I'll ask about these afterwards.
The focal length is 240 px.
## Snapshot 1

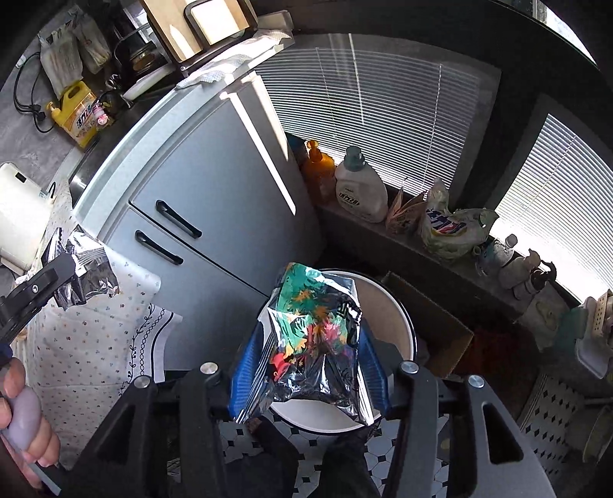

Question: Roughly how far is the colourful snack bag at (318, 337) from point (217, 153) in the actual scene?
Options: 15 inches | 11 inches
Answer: 15 inches

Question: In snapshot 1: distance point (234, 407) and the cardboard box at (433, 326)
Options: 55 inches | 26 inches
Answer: 26 inches

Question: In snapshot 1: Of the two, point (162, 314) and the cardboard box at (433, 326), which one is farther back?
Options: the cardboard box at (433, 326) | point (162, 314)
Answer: the cardboard box at (433, 326)

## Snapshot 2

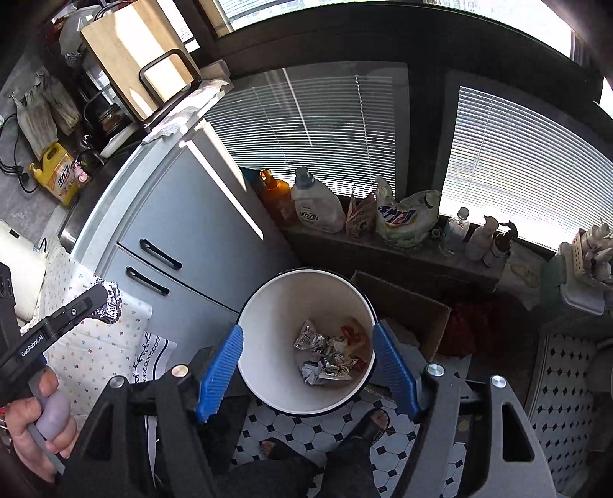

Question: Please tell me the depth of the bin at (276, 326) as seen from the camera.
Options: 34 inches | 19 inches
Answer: 19 inches

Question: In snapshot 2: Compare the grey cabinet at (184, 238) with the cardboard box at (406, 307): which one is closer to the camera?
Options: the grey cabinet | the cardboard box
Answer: the grey cabinet

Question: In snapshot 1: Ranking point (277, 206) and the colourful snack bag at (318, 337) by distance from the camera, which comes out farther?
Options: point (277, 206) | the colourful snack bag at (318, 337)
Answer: point (277, 206)

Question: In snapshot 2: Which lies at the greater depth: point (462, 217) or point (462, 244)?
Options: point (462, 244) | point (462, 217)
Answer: point (462, 244)

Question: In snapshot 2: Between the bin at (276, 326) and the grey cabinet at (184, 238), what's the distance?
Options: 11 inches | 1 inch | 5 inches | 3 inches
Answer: 11 inches

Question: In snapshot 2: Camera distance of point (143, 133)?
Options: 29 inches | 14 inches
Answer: 14 inches

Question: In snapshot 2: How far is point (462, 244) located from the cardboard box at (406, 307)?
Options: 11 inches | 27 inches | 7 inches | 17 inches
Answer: 11 inches

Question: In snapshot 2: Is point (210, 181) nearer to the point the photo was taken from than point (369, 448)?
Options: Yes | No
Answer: Yes

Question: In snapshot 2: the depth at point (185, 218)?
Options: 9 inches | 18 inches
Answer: 18 inches

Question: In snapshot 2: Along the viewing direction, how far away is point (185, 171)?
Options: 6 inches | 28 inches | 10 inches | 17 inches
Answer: 17 inches

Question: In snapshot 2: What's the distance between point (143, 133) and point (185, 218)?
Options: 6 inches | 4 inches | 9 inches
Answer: 9 inches

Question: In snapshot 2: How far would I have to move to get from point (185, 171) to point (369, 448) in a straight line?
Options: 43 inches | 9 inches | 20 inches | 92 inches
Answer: 43 inches

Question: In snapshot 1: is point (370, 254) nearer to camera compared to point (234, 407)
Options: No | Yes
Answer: No

